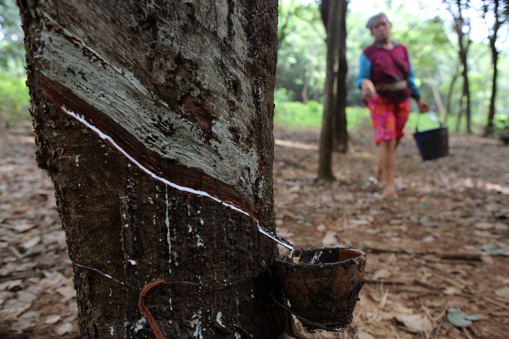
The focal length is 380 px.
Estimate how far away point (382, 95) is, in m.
3.11
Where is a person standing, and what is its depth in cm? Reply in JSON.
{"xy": [387, 95], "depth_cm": 309.2}
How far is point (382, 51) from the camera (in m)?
3.07
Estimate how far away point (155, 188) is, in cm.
143.7
